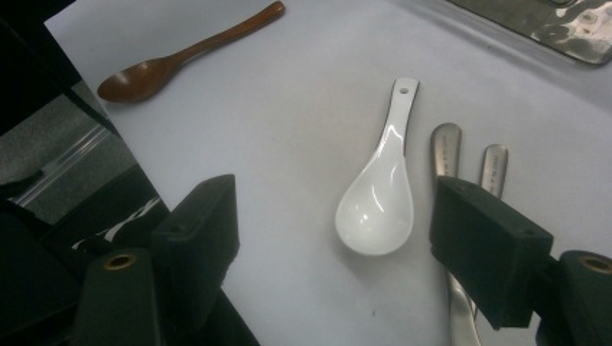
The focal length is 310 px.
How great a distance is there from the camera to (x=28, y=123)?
1.322 meters

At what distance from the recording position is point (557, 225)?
0.169 m

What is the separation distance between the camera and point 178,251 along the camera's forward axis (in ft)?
0.215

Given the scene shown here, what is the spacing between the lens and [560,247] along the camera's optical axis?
164 millimetres

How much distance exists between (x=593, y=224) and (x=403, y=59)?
15.6 centimetres

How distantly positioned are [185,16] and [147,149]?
15.4cm

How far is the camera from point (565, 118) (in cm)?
19.2

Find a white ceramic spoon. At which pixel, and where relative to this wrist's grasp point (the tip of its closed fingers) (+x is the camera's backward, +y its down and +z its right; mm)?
(378, 195), offset (-79, 7, 36)

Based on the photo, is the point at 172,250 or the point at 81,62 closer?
the point at 172,250

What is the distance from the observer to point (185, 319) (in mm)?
69

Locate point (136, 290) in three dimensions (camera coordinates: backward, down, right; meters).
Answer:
(-0.058, 0.022, -0.031)

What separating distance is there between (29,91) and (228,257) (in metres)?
1.555

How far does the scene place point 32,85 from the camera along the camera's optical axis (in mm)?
1188

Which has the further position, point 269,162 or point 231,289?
point 269,162

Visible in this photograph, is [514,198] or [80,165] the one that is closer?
[514,198]

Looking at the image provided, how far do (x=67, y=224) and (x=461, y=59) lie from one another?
46.2 centimetres

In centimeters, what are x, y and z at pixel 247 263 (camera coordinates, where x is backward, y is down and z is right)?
(-19.8, 5.7, -3.7)

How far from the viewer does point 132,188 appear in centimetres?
38.3
